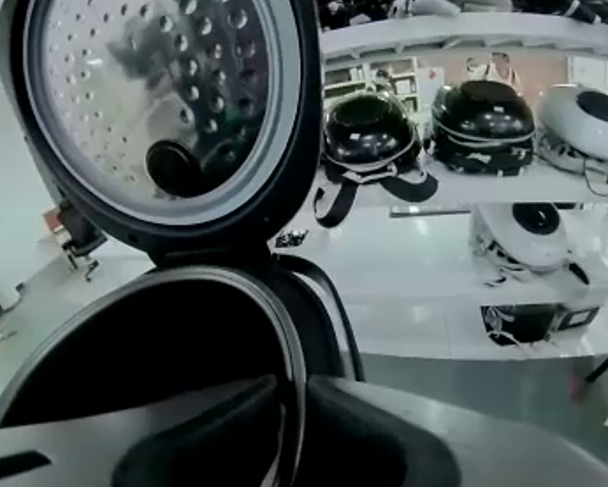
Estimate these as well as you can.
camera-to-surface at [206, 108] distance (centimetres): 16
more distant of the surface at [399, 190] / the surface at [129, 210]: surface at [399, 190]
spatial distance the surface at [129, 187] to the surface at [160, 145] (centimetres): 5
